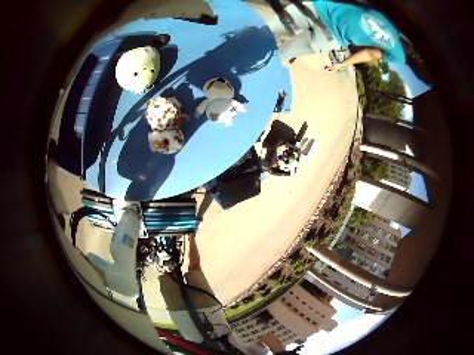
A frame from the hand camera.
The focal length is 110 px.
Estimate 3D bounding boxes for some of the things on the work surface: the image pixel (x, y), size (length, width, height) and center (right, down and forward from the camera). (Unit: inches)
white plush toy: [219, 104]; [5.4, 4.7, 2.8]; [-2.2, -8.8, 11.5] in

